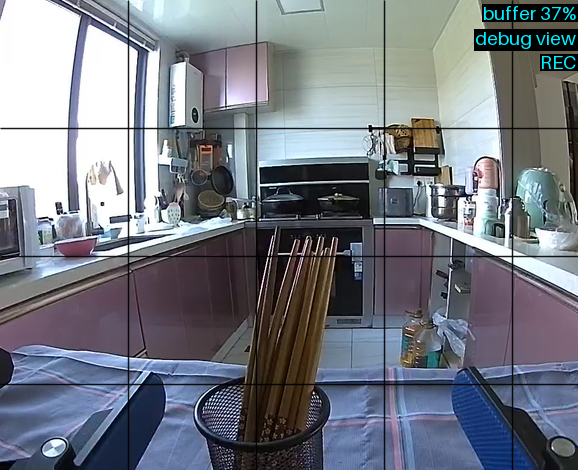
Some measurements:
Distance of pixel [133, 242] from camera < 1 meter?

No.

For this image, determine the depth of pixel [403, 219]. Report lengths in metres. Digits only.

2.28

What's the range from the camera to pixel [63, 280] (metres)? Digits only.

0.81

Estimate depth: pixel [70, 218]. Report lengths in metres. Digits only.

1.38

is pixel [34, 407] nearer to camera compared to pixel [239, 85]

Yes.

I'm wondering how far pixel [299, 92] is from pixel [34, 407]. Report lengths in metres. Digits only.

2.96

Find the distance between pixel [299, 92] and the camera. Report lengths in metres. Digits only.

2.87

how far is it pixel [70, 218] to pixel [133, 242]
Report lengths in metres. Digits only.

0.37

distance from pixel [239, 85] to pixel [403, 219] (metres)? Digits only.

1.65

